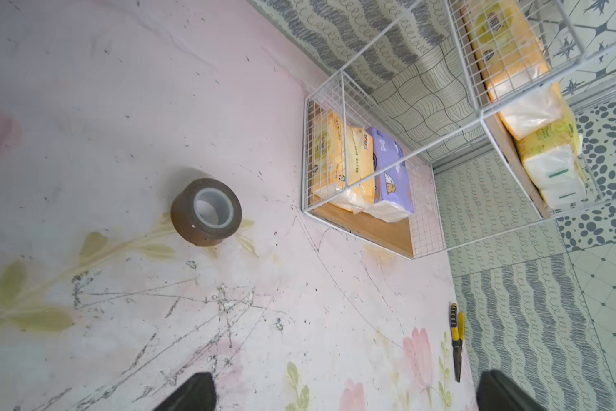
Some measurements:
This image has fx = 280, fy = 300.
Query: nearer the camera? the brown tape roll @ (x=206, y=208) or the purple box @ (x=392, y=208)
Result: The brown tape roll
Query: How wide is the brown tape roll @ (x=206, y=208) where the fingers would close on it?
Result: 6.0 centimeters
